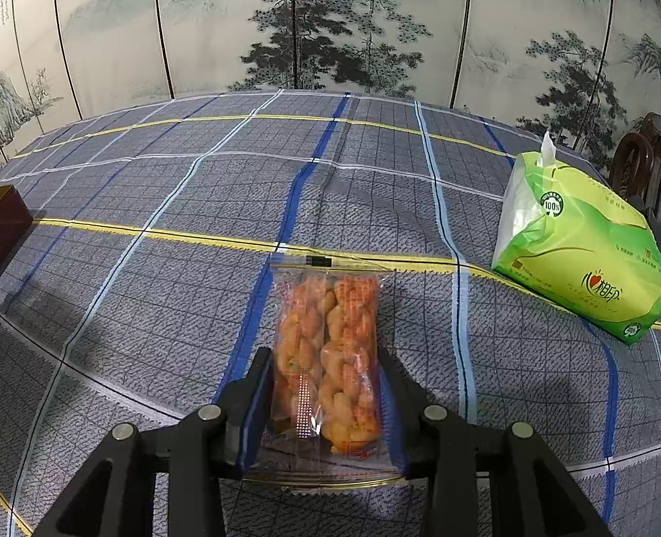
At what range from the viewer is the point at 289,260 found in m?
0.17

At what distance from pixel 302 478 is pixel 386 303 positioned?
9.2cm

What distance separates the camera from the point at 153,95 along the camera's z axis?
840 millimetres

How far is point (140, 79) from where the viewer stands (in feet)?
2.55

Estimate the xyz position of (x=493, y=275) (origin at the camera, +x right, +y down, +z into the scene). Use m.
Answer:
(0.092, 0.003, 0.151)

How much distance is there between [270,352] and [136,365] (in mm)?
76

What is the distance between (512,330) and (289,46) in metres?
0.90

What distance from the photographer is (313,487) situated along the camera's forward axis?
79 millimetres

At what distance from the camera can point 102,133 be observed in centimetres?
35.1

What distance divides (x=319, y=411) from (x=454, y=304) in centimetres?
9.1

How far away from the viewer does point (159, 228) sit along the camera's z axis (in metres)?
0.18

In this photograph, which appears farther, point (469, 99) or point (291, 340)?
point (469, 99)

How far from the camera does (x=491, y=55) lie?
2.065 feet

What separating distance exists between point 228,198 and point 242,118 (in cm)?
17.9

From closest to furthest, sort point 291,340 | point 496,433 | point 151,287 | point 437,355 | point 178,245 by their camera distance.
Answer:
point 496,433 → point 291,340 → point 437,355 → point 151,287 → point 178,245

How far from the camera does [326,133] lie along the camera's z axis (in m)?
0.28

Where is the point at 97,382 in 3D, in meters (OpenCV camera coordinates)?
(-0.117, 0.057, 0.108)

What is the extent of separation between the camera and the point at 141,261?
163 millimetres

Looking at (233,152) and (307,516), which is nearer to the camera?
(307,516)

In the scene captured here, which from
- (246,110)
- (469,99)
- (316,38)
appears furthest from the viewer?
(469,99)

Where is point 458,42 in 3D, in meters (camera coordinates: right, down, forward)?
(0.381, -0.664, 0.630)

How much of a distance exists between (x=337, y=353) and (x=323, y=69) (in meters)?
0.89

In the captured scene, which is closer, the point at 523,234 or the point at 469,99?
the point at 523,234
